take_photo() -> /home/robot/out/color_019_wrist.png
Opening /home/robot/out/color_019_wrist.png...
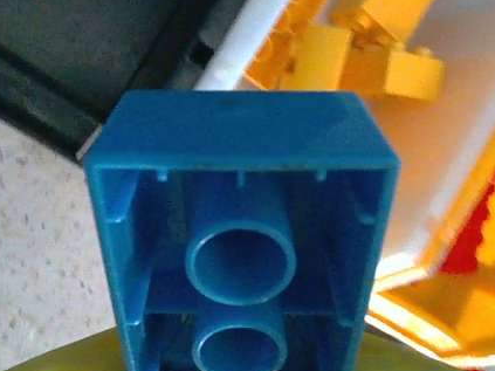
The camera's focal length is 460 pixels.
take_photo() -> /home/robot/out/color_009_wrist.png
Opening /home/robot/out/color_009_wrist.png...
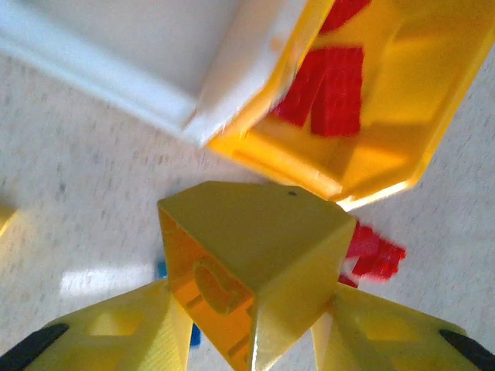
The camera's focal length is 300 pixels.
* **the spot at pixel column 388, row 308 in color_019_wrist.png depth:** 9.6in
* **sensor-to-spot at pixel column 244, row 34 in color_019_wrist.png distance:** 5.9in
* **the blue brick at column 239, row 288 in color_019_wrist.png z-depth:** 2.4in
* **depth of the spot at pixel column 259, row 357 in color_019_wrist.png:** 2.7in
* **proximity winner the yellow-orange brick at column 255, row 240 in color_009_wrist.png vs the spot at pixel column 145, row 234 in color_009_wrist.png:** the yellow-orange brick at column 255, row 240 in color_009_wrist.png
